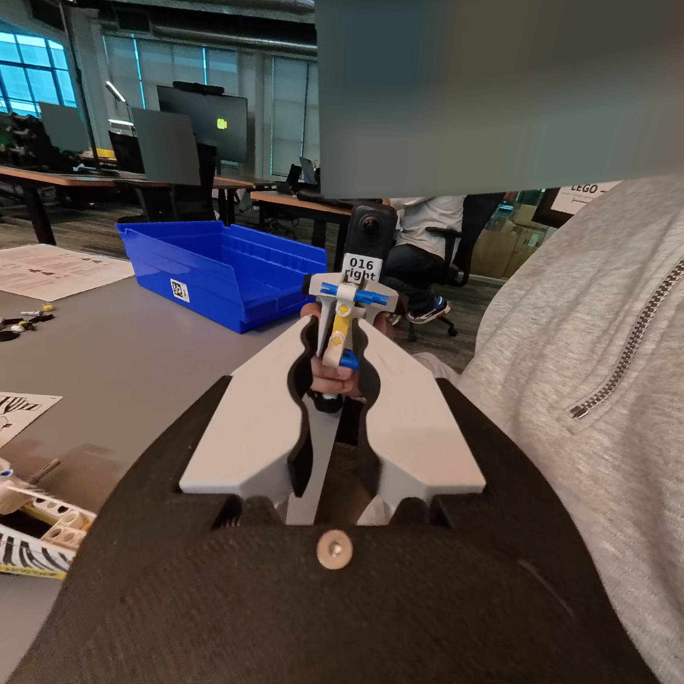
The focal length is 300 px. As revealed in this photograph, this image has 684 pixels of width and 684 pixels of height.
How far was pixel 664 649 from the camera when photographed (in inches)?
3.42

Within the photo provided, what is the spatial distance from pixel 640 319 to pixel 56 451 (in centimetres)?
38.9

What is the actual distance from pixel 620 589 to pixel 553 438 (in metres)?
0.062

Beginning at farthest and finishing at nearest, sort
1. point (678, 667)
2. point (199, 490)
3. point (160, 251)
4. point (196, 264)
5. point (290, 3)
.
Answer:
1. point (290, 3)
2. point (160, 251)
3. point (196, 264)
4. point (678, 667)
5. point (199, 490)

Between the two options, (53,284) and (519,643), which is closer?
(519,643)

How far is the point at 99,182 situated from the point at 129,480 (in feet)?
8.139

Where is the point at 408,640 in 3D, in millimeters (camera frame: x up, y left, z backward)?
(-41, -9, -40)

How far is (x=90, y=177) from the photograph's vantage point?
75.70 inches

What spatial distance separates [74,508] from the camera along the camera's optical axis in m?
0.153

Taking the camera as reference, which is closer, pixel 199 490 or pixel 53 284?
pixel 199 490

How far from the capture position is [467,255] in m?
1.983

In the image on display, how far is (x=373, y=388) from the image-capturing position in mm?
101

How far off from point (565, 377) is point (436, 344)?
200.5cm

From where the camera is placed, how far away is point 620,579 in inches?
3.96

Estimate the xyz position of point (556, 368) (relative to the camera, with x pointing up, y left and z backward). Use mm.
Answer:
(-15, -124, -172)

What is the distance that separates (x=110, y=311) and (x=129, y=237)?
12.8cm

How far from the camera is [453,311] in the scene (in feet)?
9.044

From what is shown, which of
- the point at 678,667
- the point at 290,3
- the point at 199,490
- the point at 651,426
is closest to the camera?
the point at 199,490

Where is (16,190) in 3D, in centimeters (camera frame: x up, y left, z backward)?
(205.8, 445.0, -409.5)

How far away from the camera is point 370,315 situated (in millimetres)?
194

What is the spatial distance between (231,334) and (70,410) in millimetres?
199

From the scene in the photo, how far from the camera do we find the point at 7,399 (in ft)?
0.893

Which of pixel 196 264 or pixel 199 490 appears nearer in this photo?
pixel 199 490
